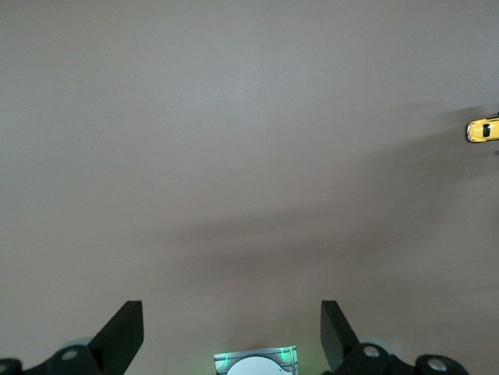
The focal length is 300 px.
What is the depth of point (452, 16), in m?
0.586
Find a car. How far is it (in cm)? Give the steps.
Pixel: (482, 129)
Opposite edges: (481, 119), (485, 140)
Size in the image = sqrt((485 - 481)**2 + (140 - 119)**2) = 21 px
Actual size ~ 4.4 cm
Depth = focal length * actual size / size in the image = 300 * 4.4 / 21 = 62.9 cm
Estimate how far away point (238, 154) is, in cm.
62.6
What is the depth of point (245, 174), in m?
0.634
